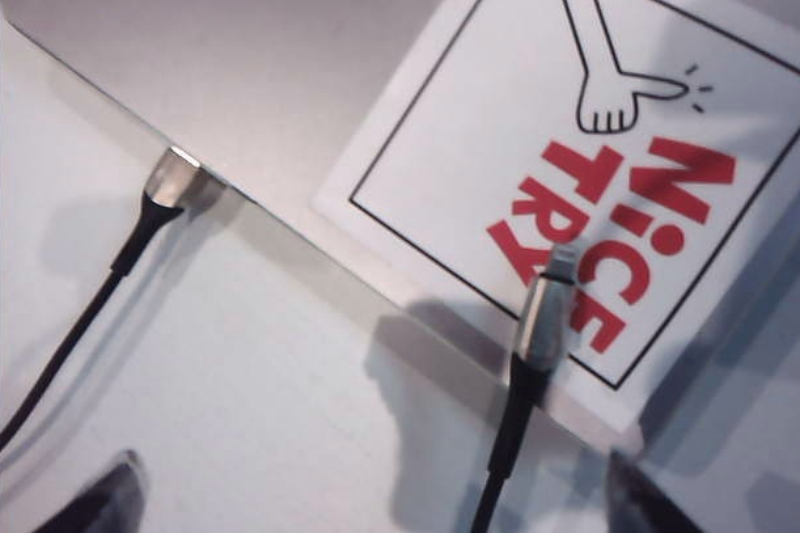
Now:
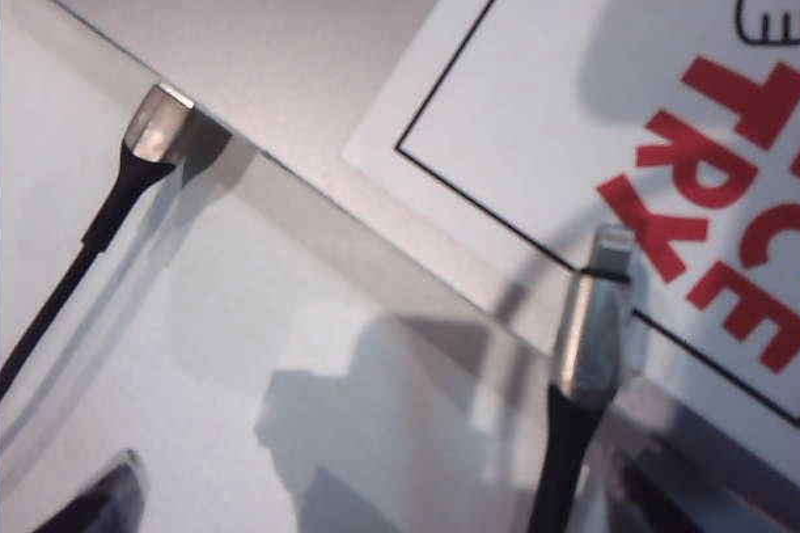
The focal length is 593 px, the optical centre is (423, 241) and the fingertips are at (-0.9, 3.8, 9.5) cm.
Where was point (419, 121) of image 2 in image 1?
[366, 180]
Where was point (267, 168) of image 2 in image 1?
[255, 212]
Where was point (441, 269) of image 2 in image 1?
[383, 286]
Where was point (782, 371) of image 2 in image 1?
[604, 352]
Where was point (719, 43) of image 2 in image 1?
[565, 131]
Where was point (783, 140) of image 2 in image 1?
[606, 197]
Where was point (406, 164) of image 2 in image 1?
[357, 211]
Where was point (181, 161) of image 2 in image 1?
[188, 205]
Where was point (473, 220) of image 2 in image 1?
[403, 251]
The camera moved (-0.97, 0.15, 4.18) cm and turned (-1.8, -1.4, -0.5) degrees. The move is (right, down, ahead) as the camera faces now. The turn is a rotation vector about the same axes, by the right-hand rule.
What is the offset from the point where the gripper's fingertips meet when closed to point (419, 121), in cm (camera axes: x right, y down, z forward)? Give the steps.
Same point in image 1: (366, 180)
Lens distortion: small
With the camera's turn undone = (366, 180) rotated by (1.8, 1.4, 0.5) degrees = (381, 161)
Parallax in y = 161 - 121 = 40 px
Pixels from centre = 161 - 241 = -80 px
Depth = (focal length * move down - pixels from centre * move ahead) / parallax = (593 * 0.15 - (-80) * 4.18) / 40 = (88.95 - (-334.4)) / 40 = 423.35 / 40 = 10.6 cm
Right of the camera = (x - centre x) * depth / focal length = (419 - 423) * 10.6 / 593 = -0.1 cm
Down from the camera = (y - centre y) * depth / focal length = (121 - 241) * 10.6 / 593 = -2.1 cm
From the fingertips = (right, down, depth) - fingertips = (-0.1, -2.1, 10.6) - (-0.9, 3.8, 9.5) = (0.8, -5.9, 1.1) cm
Would closing now pinch that exact spot? no
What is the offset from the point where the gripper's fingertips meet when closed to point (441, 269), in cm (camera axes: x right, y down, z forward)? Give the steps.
Same point in image 1: (383, 286)
Lens distortion: small
With the camera's turn undone = (383, 286) rotated by (1.8, 1.4, 0.5) degrees = (397, 267)
Parallax in x = 397 - 441 = -44 px
Pixels from centre = 397 - 423 = -26 px
Depth = (focal length * move right - pixels from centre * move ahead) / parallax = (593 * (-0.97) - (-26) * 4.18) / (-44) = (-575.21 - (-108.68)) / (-44) = -466.53 / (-44) = 10.6 cm
Right of the camera = (x - centre x) * depth / focal length = (441 - 423) * 10.6 / 593 = 0.3 cm
Down from the camera = (y - centre y) * depth / focal length = (269 - 241) * 10.6 / 593 = 0.5 cm
From the fingertips = (right, down, depth) - fingertips = (0.3, 0.5, 10.6) - (-0.9, 3.8, 9.5) = (1.2, -3.3, 1.1) cm
Would closing now pinch that exact spot? no
